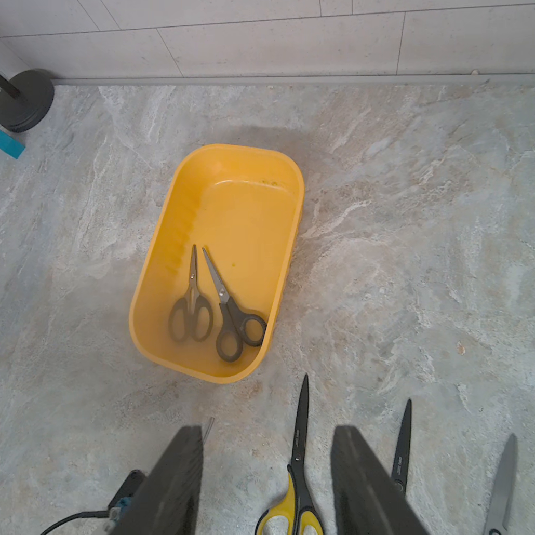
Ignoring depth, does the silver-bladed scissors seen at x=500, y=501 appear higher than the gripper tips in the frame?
No.
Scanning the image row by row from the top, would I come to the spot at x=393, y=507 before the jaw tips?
No.
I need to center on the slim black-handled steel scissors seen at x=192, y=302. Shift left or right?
Left.
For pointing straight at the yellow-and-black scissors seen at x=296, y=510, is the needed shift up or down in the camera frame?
Down.
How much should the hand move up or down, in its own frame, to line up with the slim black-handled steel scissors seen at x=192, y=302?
Down 7.2 inches.
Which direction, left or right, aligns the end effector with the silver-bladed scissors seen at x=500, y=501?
Right.
